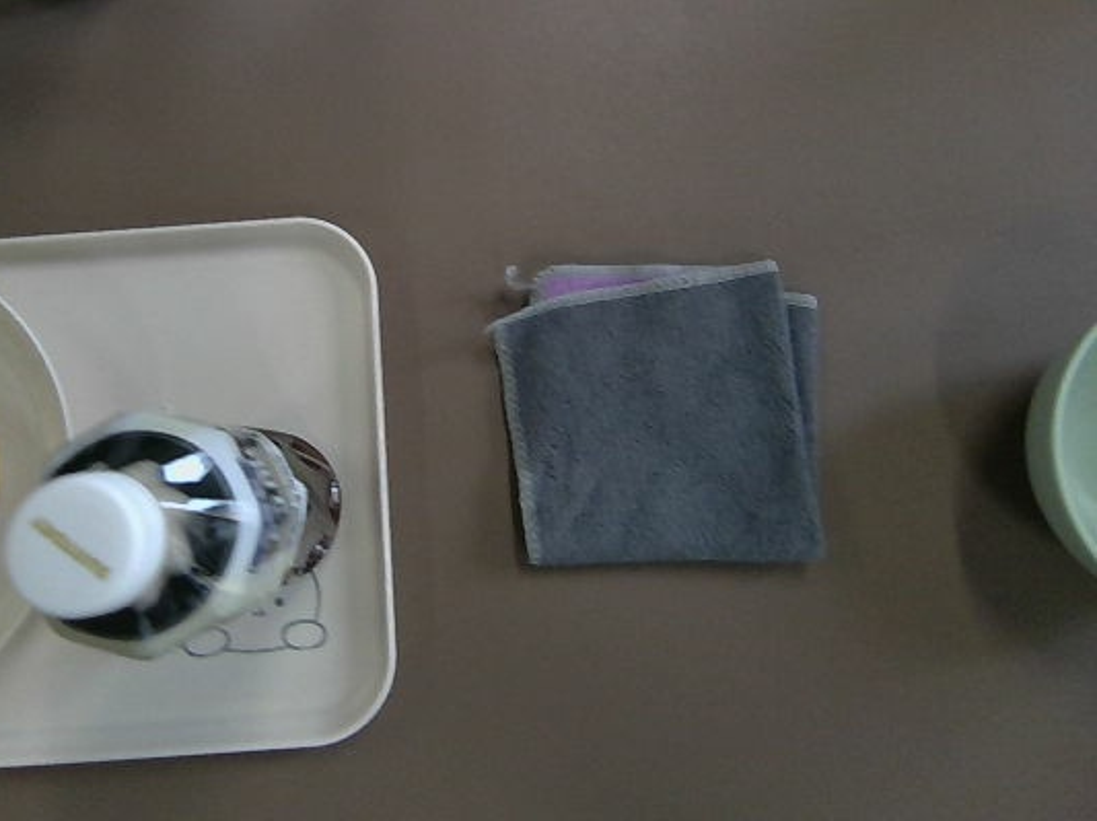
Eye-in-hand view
Of the two, the tray at (243, 322) and the cap, which is closest to the camera?
cap
Quick one: is the cap under 2 cm wide? Yes or no?
no
